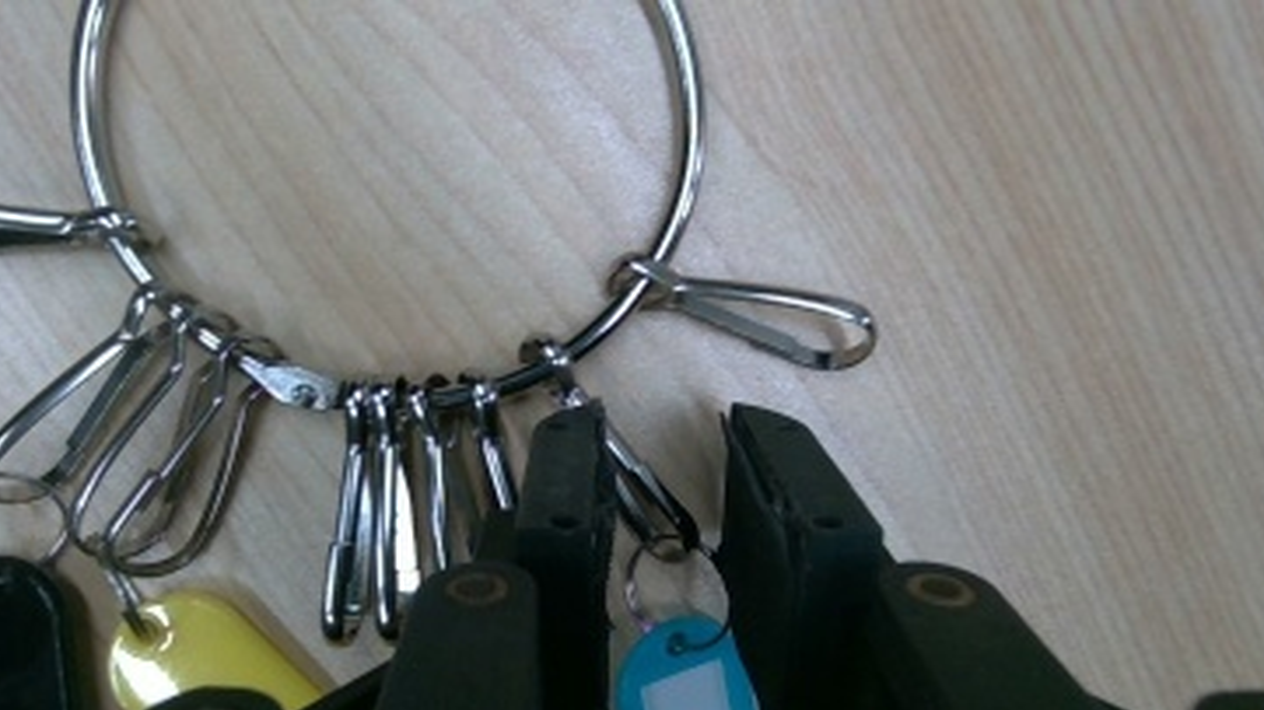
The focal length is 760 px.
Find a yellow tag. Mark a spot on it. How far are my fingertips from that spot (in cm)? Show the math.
Where the fingertips would meet: at (661, 463), depth: about 11.2 cm
Yellow tag: at (201, 652), depth: about 11.2 cm
Ahead = object depth - fingertip depth = 11.2 - 11.2 = 0.0 cm
Right of the fingertips: about -6.8 cm
Down from the fingertips: about 2.8 cm
Straight-line distance = sqrt(ahead^2 + right^2 + down^2) = sqrt(0.0^2 + (-6.8)^2 + 2.8^2) = 7.4 cm
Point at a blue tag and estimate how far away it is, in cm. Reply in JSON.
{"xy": [688, 704], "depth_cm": 11.0}
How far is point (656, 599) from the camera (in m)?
0.118
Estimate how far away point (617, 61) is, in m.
0.110
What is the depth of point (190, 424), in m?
0.110
